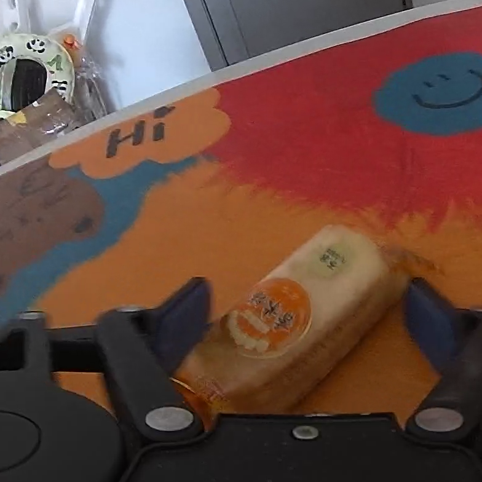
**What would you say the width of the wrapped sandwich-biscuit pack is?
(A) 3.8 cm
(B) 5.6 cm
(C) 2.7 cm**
A

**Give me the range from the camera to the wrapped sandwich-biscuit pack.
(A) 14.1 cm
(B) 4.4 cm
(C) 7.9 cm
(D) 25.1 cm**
A

